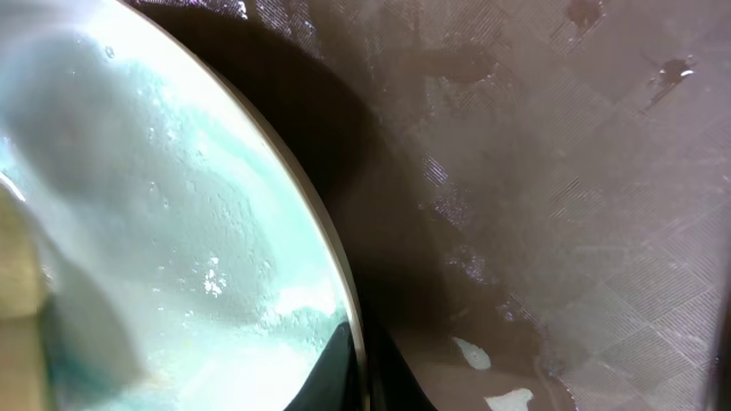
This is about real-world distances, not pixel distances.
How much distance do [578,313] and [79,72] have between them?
140 mm

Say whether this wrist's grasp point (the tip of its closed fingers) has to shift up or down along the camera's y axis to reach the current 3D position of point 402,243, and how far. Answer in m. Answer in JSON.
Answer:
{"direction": "up", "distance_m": 0.025}

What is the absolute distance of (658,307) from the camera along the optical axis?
76 millimetres

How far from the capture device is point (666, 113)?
0.066 metres

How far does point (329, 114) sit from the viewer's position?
0.086 m

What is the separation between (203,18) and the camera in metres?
0.090

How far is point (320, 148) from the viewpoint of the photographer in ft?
0.294

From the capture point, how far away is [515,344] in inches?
3.45

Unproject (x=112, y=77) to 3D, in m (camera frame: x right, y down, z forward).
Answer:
(-0.066, -0.034, 0.097)

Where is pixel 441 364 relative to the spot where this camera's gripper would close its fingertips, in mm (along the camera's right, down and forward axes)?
(21, 7, 1)

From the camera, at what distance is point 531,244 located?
0.263 feet

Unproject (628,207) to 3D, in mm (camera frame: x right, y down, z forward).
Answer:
(52, 1, 72)

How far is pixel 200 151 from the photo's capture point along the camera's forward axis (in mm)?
96

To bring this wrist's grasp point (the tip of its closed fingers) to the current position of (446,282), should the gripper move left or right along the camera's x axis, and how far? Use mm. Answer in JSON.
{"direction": "right", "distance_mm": 20}

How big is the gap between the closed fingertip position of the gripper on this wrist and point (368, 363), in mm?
17

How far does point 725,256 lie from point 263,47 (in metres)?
0.104

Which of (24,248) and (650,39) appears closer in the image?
(650,39)

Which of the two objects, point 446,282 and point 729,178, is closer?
point 729,178

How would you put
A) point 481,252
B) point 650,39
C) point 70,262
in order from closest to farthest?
1. point 650,39
2. point 481,252
3. point 70,262

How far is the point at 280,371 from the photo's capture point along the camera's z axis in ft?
0.353

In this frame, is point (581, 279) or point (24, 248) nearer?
point (581, 279)

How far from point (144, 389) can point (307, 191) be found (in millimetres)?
102

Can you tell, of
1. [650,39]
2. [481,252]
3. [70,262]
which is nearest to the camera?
[650,39]

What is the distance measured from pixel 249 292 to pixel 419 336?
48mm

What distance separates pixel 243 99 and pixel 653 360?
109 millimetres

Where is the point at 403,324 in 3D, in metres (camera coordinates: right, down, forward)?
(0.011, 0.031, 0.096)

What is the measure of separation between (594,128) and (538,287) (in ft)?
0.116
